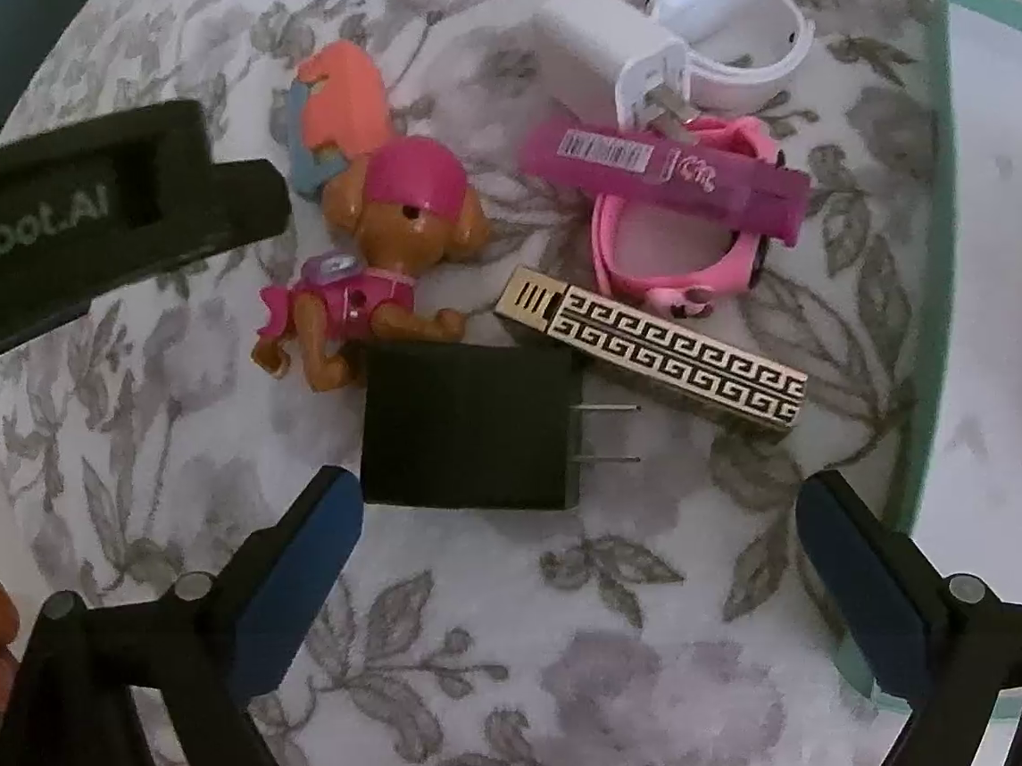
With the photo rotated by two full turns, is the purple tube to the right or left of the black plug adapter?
right

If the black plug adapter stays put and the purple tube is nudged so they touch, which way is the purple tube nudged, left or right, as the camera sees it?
left

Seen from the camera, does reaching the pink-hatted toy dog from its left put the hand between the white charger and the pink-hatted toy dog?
no

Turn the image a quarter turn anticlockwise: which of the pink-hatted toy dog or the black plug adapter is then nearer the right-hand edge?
the black plug adapter

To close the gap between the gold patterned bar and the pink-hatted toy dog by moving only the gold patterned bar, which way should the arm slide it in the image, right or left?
left

